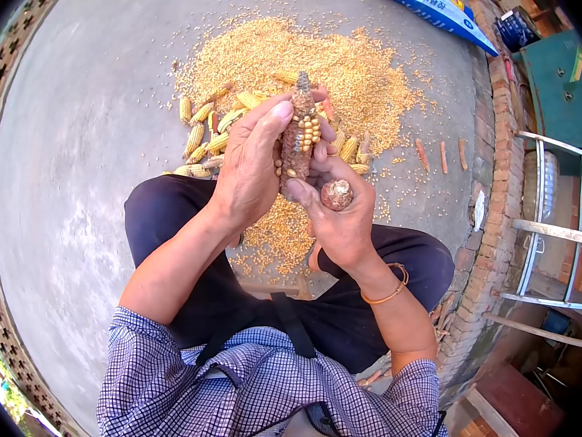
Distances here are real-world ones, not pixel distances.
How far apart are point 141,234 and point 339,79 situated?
0.742 metres

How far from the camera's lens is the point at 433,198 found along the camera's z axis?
0.784 meters

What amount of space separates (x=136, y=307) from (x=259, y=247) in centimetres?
54.7

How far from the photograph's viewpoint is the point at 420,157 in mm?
750

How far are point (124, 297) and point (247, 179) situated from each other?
24.0 cm

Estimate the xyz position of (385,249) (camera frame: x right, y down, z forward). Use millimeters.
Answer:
(172, 56, 382)

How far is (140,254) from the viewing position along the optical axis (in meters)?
0.251

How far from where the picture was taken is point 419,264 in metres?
0.308

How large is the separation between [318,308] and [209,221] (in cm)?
30.1

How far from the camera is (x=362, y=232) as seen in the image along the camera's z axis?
0.212m

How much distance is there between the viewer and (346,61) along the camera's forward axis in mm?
650

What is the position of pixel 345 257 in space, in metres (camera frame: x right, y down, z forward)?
(0.054, 0.039, 0.216)

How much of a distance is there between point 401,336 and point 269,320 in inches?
9.09

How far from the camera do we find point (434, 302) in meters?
0.306

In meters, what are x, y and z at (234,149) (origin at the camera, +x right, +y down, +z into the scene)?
(-0.046, -0.055, 0.171)

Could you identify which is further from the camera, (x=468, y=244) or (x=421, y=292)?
(x=468, y=244)

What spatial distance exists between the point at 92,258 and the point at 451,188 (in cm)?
161.3

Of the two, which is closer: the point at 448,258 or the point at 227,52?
the point at 448,258

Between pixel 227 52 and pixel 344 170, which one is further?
pixel 227 52

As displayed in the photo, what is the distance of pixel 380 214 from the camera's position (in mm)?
771

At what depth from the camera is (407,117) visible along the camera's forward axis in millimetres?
726

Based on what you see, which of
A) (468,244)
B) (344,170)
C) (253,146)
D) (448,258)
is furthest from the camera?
(468,244)

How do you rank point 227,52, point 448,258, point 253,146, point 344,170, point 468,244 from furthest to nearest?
1. point 468,244
2. point 227,52
3. point 448,258
4. point 344,170
5. point 253,146
